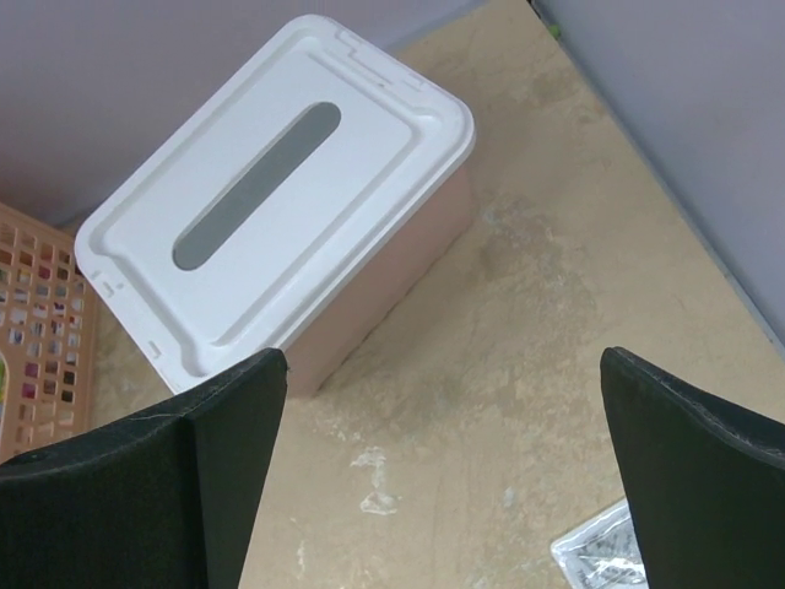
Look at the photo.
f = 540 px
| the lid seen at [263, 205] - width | 28.7 centimeters |
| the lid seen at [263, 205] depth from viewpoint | 39.4 centimeters |
